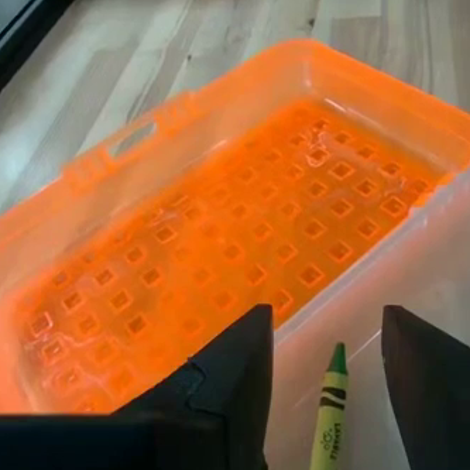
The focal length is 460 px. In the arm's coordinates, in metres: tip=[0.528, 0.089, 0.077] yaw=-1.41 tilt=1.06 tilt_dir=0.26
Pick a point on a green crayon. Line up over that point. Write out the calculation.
Green crayon: pixel (330, 422)
Where the gripper would land: (355, 420)
Error right in the image ≈ -0.008 m
Error up in the image ≈ -0.002 m
Image right, in the arm's axes = (cos(yaw), sin(yaw)) = (cos(-1.41), sin(-1.41)) = (0.160, -0.987)
Image up, in the arm's axes = (-sin(yaw), cos(yaw)) = (0.987, 0.160)
Move = error right × image right + error up × image up = -0.008 × (0.160, -0.987) + (-0.002) × (0.987, 0.160) = (-0.003, 0.008) m
Target = tip + move = (0.528, 0.089) + (-0.003, 0.008) = (0.525, 0.097) m
Length of the move = √((-0.003)² + 0.008²) = 0.009 m
Lined up already (within 0.02 m)? 0.009 < 0.02, so yes
